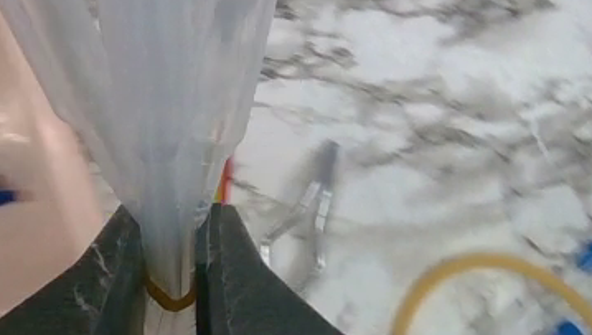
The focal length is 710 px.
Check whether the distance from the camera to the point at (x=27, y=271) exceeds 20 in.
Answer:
no
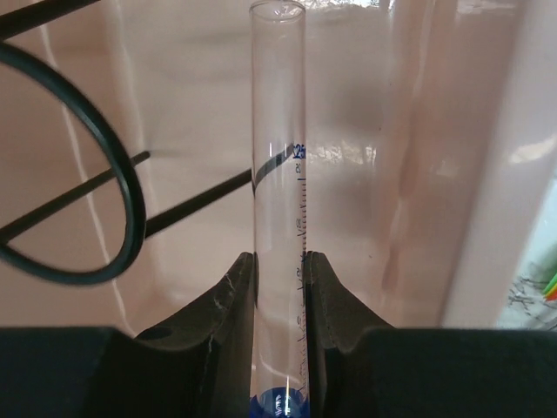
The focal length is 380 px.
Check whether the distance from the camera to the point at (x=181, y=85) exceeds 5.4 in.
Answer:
yes
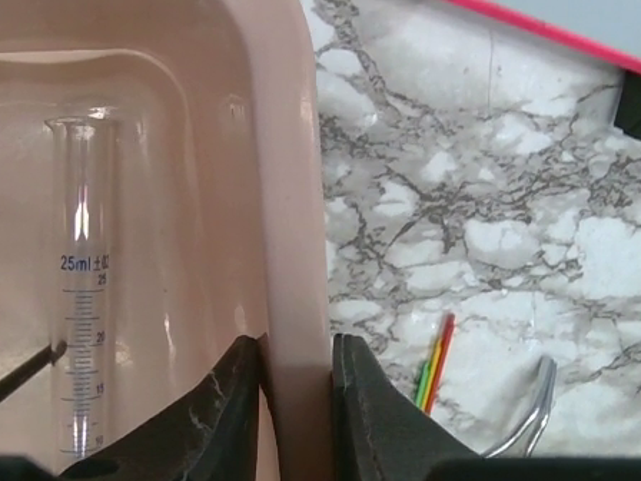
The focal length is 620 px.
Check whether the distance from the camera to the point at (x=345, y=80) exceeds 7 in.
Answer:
yes
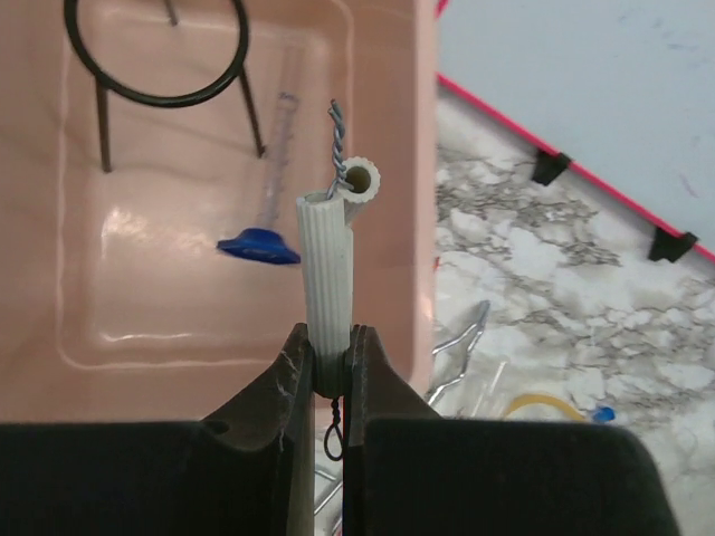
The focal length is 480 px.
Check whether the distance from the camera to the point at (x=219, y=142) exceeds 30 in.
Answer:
no
